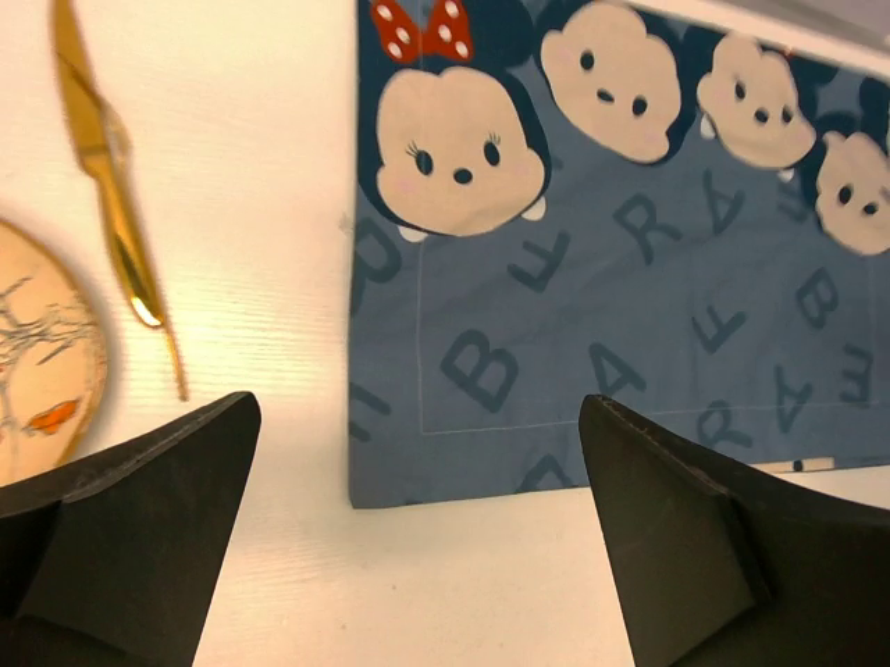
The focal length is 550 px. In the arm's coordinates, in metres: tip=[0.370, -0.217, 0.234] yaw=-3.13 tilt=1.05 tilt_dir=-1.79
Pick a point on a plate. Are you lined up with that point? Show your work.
Plate: at (53, 368)
Where the gripper would land if lowered straight down: (308, 405)
Error right in the image ≈ -0.140 m
Error up in the image ≈ 0.019 m
Image right, in the arm's axes = (cos(yaw), sin(yaw)) = (cos(-3.13), sin(-3.13)) = (-1.000, -0.012)
Image up, in the arm's axes = (-sin(yaw), cos(yaw)) = (0.012, -1.000)
Move = error right × image right + error up × image up = -0.140 × (-1.000, -0.012) + 0.019 × (0.012, -1.000) = (0.140, -0.017) m
Goal = tip + move = (0.370, -0.217) + (0.140, -0.017) = (0.510, -0.234) m
Distance to move = √(0.140² + (-0.017)²) = 0.141 m
Lined up (within 0.02 m)? 0.141 ≥ 0.02, so no
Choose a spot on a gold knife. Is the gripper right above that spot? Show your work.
Gold knife: at (100, 139)
Where the gripper would land if lowered straight down: (308, 405)
Error right in the image ≈ -0.127 m
Error up in the image ≈ 0.155 m
Image right, in the arm's axes = (cos(yaw), sin(yaw)) = (cos(-3.13), sin(-3.13)) = (-1.000, -0.012)
Image up, in the arm's axes = (-sin(yaw), cos(yaw)) = (0.012, -1.000)
Move = error right × image right + error up × image up = -0.127 × (-1.000, -0.012) + 0.155 × (0.012, -1.000) = (0.129, -0.153) m
Goal = tip + move = (0.370, -0.217) + (0.129, -0.153) = (0.499, -0.370) m
Distance to move = √(0.129² + (-0.153)²) = 0.200 m
Lined up (within 0.02 m)? 0.200 ≥ 0.02, so no
